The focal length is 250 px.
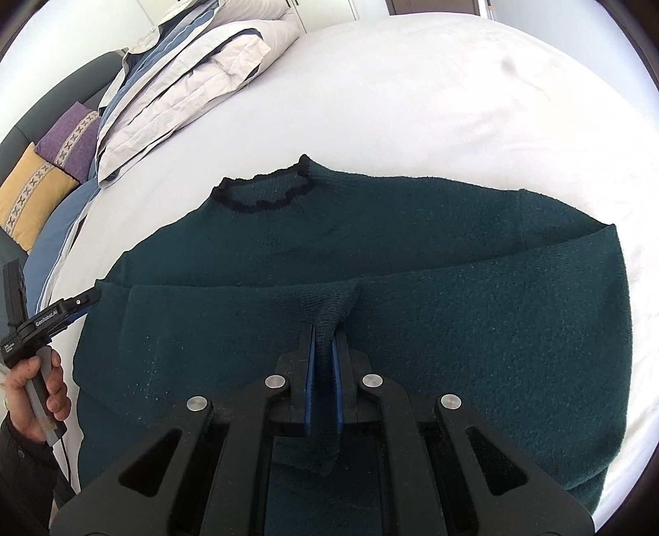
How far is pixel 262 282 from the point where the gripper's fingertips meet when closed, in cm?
6.3

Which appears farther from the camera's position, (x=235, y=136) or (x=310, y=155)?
(x=235, y=136)

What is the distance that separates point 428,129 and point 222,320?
23.6cm

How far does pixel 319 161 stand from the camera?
222 millimetres

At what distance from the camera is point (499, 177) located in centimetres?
15.1

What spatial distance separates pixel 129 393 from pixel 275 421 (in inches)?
7.42

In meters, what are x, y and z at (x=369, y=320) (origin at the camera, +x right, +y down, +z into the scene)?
(0.024, 0.026, 0.129)

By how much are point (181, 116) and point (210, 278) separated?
0.528 m

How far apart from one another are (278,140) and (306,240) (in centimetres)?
16.7

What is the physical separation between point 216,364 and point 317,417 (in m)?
0.074

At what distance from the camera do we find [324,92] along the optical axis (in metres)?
0.303

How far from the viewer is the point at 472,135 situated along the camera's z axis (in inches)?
7.02

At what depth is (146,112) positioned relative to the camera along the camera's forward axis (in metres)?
0.464

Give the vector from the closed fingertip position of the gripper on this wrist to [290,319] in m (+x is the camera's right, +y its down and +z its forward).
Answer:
(-0.020, -0.008, 0.017)

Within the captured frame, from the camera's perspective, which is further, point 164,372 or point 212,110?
point 212,110

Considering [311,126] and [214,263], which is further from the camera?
[311,126]

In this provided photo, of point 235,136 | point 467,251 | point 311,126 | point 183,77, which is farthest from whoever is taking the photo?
point 183,77

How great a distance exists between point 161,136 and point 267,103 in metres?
0.362

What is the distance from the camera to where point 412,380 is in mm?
109

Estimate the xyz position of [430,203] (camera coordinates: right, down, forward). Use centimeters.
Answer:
(6.7, -4.2, 14.7)

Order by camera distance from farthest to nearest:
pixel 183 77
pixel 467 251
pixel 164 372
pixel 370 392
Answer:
pixel 183 77 > pixel 164 372 > pixel 467 251 > pixel 370 392

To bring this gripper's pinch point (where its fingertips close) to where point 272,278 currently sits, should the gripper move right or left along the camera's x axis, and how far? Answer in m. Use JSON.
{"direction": "left", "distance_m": 0.034}

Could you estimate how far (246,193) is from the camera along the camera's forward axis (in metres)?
0.213

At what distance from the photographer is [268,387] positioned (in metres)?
0.076

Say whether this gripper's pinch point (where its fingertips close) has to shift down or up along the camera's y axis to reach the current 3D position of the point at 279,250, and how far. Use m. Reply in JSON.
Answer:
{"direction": "up", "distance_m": 0.050}

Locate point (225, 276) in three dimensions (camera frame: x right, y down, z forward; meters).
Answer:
(-0.072, 0.004, 0.181)

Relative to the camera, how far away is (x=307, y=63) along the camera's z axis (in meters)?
0.420
